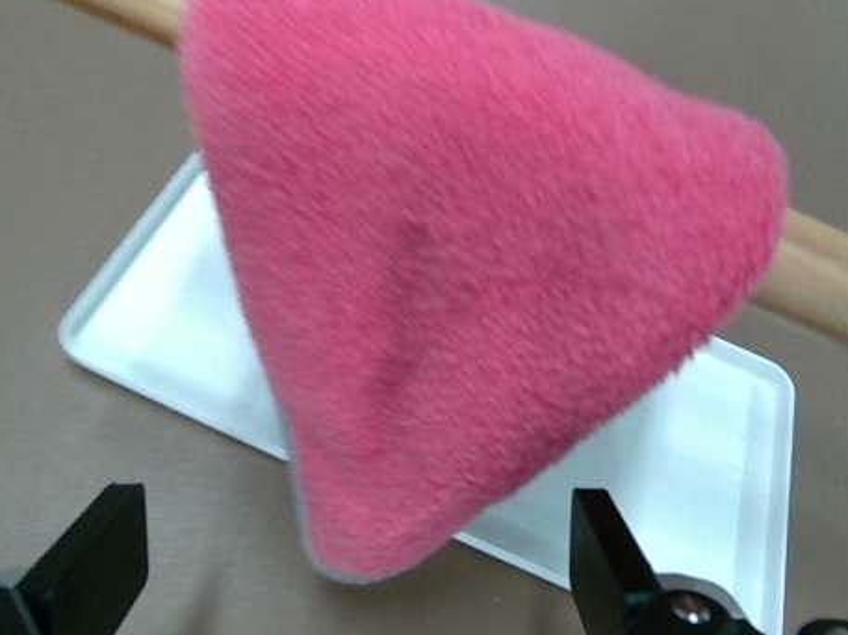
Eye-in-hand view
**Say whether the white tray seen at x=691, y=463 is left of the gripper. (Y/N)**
N

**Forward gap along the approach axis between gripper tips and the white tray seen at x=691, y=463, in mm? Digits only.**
79

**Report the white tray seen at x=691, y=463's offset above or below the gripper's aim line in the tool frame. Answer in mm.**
24 down

